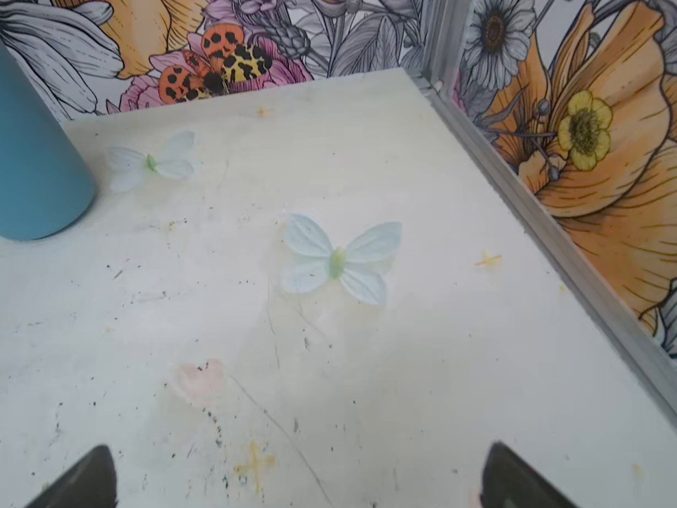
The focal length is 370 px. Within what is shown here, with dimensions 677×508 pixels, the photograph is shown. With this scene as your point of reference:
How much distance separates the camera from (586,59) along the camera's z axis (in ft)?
1.15

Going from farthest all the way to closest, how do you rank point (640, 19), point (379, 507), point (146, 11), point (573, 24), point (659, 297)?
1. point (146, 11)
2. point (573, 24)
3. point (659, 297)
4. point (640, 19)
5. point (379, 507)

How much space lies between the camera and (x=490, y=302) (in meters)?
0.30

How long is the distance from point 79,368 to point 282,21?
0.43 m

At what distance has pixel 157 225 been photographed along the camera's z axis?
1.098ft

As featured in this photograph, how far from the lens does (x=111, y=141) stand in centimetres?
41.3

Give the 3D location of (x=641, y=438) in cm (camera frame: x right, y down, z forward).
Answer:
(18.0, 10.3, 24.3)

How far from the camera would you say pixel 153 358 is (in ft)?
0.84

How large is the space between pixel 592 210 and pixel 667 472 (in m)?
0.21

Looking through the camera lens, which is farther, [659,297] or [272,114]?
[272,114]

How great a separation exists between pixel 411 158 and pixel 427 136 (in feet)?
0.14

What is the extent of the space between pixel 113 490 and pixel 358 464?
0.17 meters

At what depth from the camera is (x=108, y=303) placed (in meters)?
0.28

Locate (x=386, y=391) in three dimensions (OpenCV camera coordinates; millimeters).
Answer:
(30, 86, 252)

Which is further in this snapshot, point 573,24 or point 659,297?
point 573,24

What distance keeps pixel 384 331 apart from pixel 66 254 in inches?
11.28

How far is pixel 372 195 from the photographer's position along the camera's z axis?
365 mm

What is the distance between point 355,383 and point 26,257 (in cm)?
30.8

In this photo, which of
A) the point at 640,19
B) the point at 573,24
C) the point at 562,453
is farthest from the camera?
the point at 573,24

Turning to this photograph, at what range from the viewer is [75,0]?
37.8 cm

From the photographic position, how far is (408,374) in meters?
0.26

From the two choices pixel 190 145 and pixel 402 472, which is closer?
pixel 402 472

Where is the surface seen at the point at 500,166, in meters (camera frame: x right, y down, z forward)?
(0.191, -0.097, 0.469)
